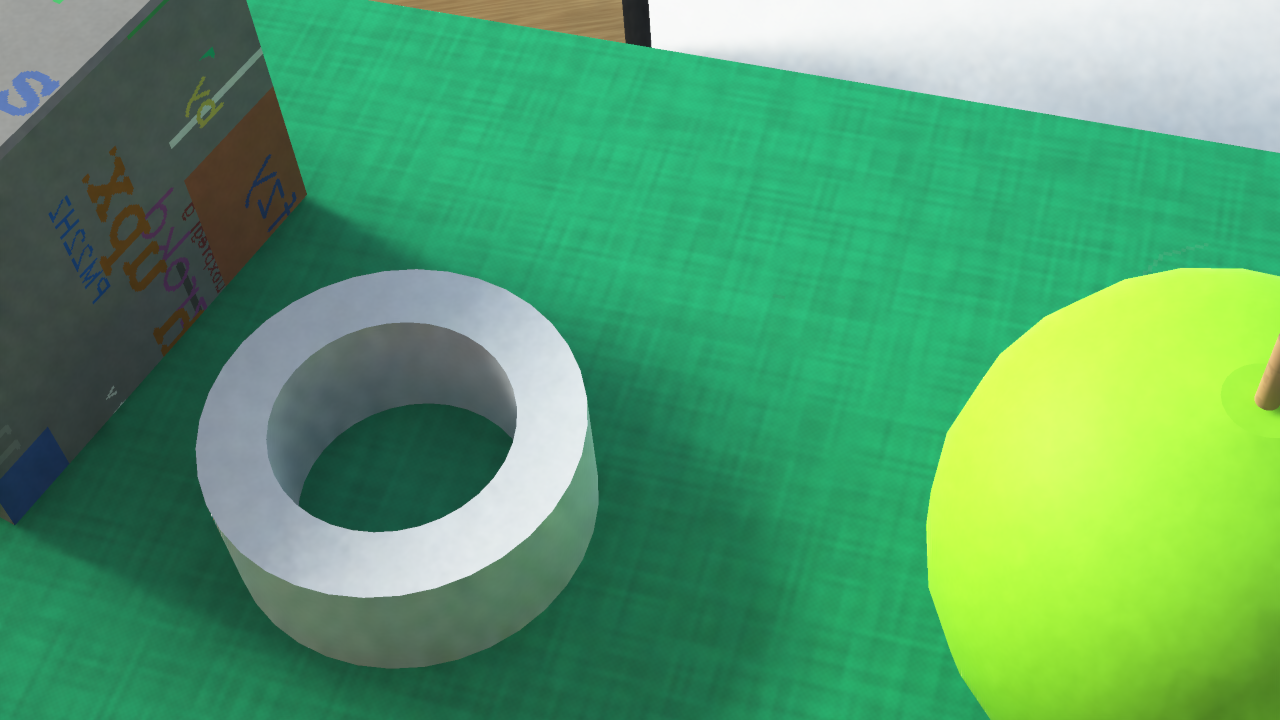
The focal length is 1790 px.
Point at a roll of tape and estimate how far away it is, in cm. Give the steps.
Position in the image: (357, 377)
Opposite edges: (321, 289), (494, 644)
Span in pixels = sqrt((494 - 321)^2 + (644 - 289)^2) = 395 px
Real span: about 5.3 cm
Depth = focal length * real span / span in pixels = 1790 * 5.3 / 395 = 24.0 cm
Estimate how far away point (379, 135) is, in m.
0.282
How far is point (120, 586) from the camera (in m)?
0.237
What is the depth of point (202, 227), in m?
0.254
